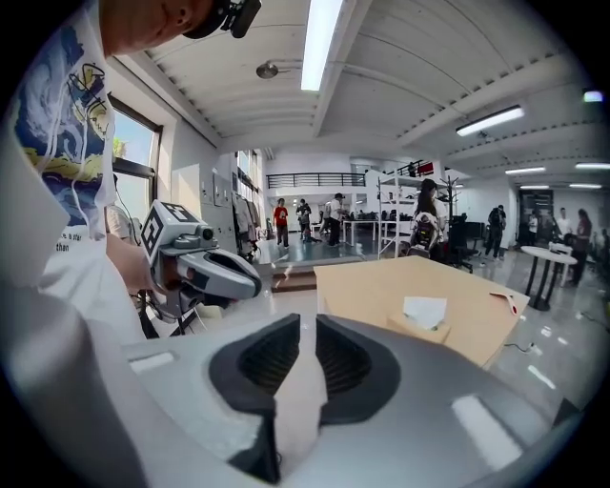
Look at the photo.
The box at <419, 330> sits 27.9 centimetres from the camera.
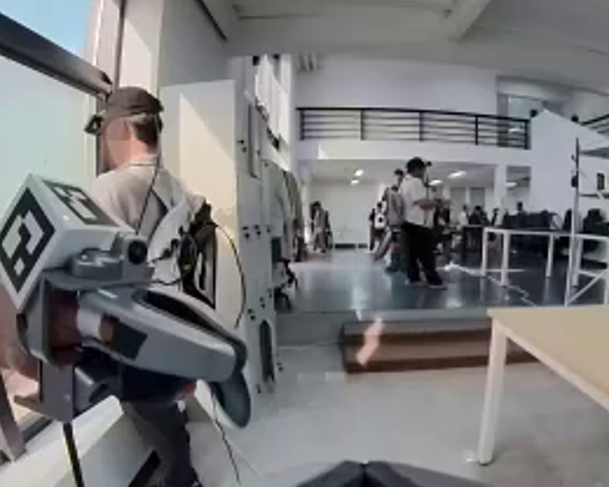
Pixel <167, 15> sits 181.1 centimetres from the camera.
